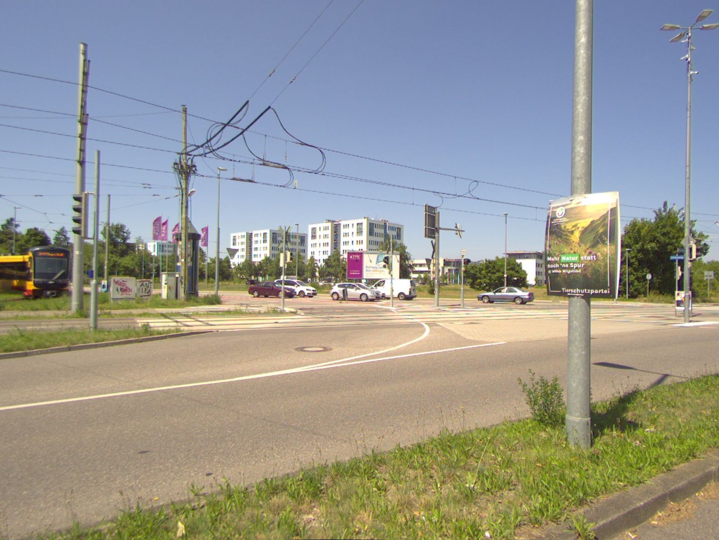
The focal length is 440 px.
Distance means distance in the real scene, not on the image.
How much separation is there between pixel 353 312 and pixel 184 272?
35.7ft

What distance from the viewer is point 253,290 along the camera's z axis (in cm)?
4143

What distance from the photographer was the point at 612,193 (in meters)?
3.71

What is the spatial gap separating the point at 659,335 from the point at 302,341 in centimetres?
1006

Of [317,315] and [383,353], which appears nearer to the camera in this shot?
[383,353]

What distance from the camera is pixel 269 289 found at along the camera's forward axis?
4046cm

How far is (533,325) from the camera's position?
600 inches

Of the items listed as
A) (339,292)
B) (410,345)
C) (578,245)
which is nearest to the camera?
(578,245)

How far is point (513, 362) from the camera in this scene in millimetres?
8015

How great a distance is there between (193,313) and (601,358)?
14886 mm

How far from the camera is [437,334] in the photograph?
39.3 feet

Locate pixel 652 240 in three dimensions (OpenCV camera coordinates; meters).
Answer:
(31.99, -3.13, 50.16)

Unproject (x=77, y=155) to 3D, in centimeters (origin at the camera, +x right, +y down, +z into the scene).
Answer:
(-1085, -420, 1653)

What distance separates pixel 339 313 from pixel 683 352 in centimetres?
1253

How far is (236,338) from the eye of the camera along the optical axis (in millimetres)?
10856

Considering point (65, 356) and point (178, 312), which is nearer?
point (65, 356)

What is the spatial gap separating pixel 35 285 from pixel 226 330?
2286 centimetres

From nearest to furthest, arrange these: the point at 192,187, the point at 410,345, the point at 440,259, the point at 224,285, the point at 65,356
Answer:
the point at 65,356, the point at 410,345, the point at 192,187, the point at 440,259, the point at 224,285

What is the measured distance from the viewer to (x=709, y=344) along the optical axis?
11.0 metres

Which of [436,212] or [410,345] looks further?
[436,212]

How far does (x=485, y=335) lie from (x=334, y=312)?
9.40 m

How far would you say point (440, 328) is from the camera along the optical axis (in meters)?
13.7

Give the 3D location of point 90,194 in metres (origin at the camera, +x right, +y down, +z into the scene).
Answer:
(-6.79, -1.82, 10.83)
